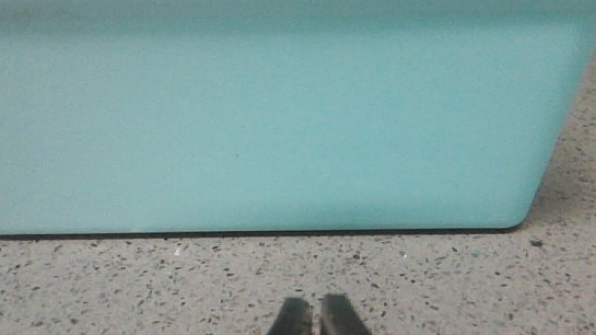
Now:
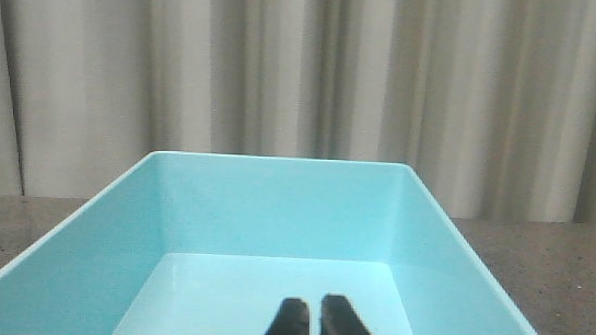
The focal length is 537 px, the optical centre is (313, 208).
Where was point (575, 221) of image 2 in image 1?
out of view
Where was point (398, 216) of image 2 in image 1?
out of view
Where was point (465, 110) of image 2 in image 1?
out of view
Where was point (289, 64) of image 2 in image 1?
out of view
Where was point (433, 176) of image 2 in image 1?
out of view
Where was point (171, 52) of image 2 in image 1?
out of view
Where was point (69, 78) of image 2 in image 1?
out of view
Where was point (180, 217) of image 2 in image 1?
out of view
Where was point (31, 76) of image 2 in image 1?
out of view
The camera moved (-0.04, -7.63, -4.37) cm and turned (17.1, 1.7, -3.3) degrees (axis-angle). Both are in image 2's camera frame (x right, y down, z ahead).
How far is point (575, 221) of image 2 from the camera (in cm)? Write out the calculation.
In image 1: out of view, so can't triangulate
Depth ≈ 70.5 cm
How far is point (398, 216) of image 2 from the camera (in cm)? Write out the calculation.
In image 1: out of view, so can't triangulate
Depth ≈ 49.2 cm
